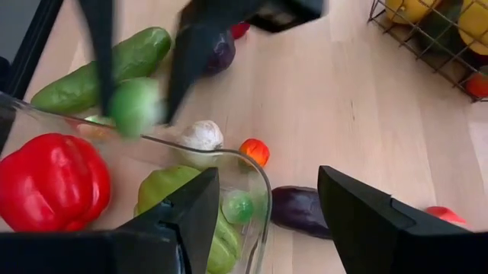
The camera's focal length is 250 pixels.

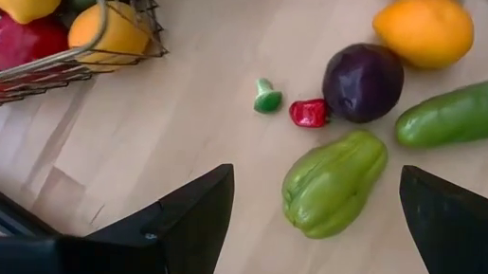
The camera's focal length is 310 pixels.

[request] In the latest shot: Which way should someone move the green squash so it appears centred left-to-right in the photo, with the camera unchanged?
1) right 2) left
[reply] 2
